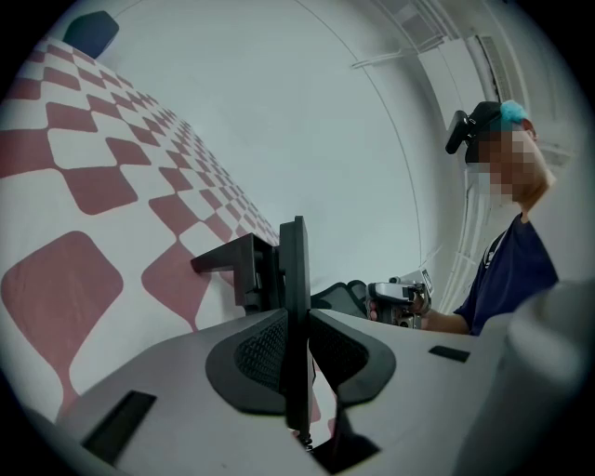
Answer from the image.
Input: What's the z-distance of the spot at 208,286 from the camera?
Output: about 15.0 cm
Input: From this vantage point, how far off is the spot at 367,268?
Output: about 138.0 cm
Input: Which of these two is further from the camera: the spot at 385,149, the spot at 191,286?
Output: the spot at 385,149
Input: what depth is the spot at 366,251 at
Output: about 128.5 cm
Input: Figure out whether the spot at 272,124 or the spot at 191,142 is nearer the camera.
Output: the spot at 191,142
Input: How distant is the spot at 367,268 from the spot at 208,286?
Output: about 152.1 cm
